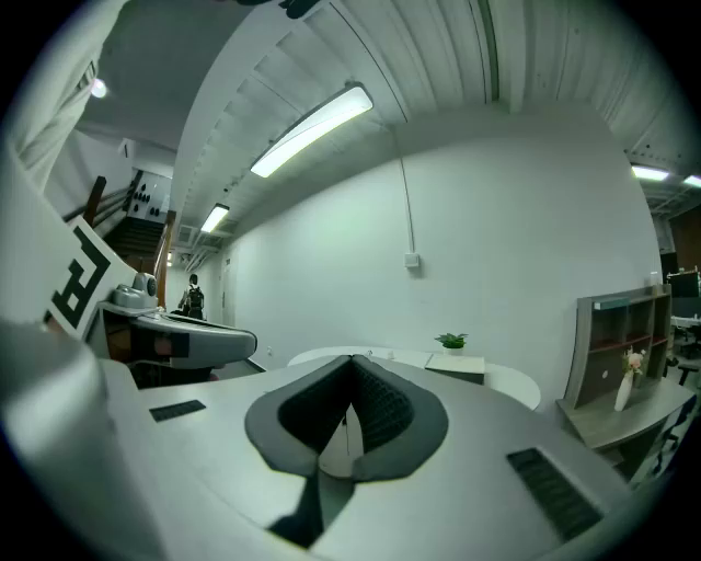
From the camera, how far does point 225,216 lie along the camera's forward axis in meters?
2.65

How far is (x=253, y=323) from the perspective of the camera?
2.17 m

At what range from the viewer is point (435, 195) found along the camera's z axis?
3.305 feet

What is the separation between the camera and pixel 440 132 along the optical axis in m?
0.99

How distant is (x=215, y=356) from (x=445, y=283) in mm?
1087

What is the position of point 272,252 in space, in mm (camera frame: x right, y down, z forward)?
(-1025, -307, 2021)

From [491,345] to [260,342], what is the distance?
8.151 feet

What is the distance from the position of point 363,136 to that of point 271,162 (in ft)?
3.03

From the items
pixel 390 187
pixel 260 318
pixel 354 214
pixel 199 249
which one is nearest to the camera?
pixel 390 187

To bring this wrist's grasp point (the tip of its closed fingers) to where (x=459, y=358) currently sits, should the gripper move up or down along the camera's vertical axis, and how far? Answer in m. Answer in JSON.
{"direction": "down", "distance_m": 0.324}

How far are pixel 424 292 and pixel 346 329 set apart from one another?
2.189 ft

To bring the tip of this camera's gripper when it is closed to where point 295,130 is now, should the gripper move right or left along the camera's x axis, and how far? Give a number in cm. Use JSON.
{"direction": "left", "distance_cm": 39.0}

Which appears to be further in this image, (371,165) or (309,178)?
(309,178)

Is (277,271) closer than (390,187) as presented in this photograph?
No

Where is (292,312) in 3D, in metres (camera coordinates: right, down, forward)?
(-0.617, 0.388, 1.682)

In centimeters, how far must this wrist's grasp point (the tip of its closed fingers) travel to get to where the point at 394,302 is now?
105.7

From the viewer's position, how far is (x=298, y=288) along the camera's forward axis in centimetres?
165.8

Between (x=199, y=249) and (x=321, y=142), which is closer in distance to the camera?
(x=321, y=142)

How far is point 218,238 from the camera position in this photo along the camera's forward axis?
3351 millimetres

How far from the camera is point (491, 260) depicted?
2.635 feet

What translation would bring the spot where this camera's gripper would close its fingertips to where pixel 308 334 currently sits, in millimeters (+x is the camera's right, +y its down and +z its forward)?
(-408, 513, 1420)

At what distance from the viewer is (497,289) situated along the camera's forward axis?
0.77 meters

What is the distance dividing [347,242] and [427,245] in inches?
25.26

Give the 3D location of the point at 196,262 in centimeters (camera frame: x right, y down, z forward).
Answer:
(-466.6, -41.6, 393.4)

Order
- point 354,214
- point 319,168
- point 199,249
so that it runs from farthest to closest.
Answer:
1. point 199,249
2. point 319,168
3. point 354,214

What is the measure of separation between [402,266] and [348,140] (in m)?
1.41

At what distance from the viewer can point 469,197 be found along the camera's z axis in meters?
0.88
